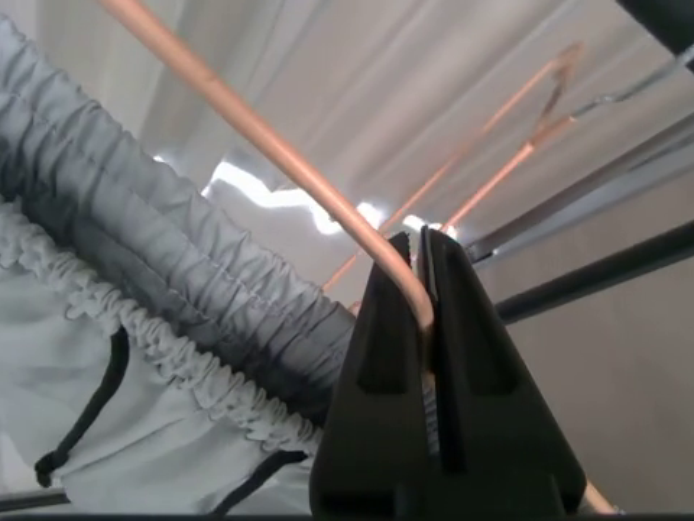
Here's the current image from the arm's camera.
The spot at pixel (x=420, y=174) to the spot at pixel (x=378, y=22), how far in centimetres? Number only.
51.4
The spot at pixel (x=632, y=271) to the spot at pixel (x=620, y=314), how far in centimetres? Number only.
96.3
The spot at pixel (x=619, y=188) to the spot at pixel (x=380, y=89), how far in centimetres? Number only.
71.5
